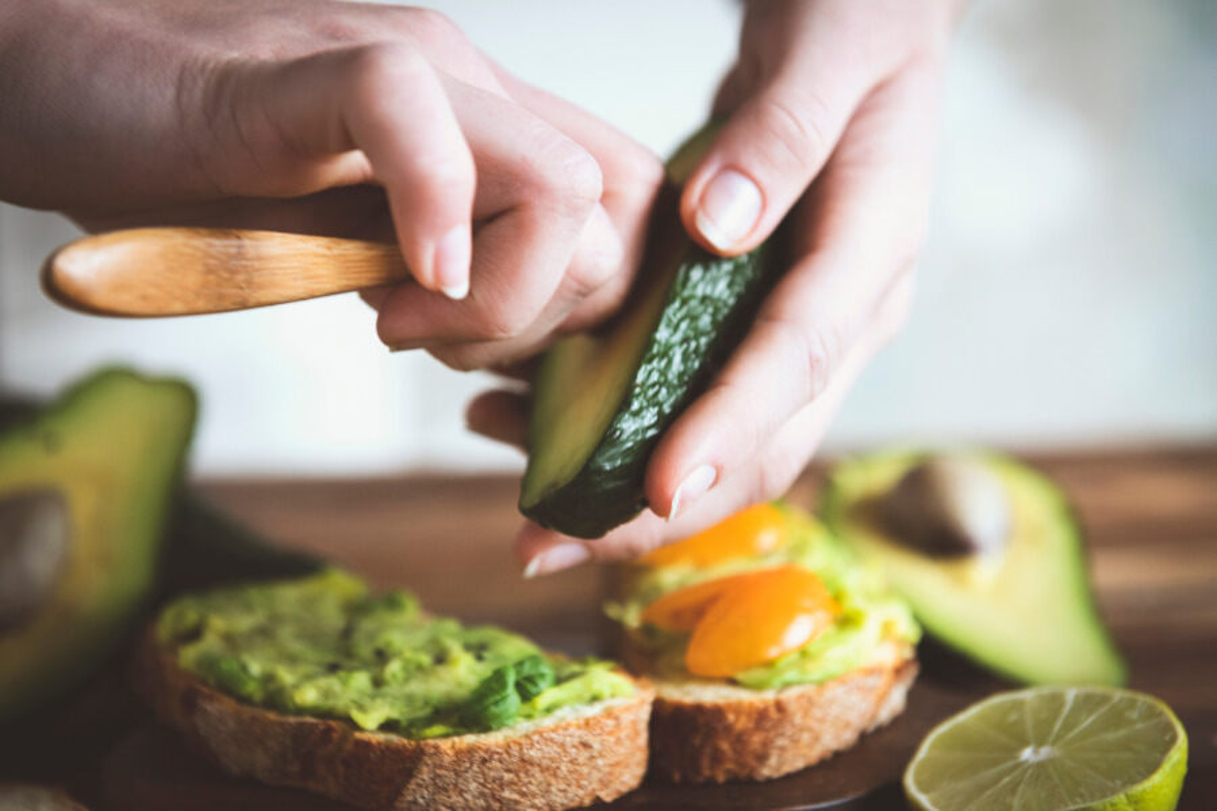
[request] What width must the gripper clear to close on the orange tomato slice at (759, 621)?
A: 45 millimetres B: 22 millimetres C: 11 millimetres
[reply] B: 22 millimetres
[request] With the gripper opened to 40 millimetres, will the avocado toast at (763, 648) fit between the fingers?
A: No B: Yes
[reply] A: No
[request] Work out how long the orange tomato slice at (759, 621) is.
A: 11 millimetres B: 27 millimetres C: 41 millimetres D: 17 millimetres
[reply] C: 41 millimetres
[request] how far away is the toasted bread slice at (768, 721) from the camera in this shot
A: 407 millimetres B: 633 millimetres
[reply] A: 407 millimetres
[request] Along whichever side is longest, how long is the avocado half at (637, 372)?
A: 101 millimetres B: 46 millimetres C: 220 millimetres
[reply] A: 101 millimetres
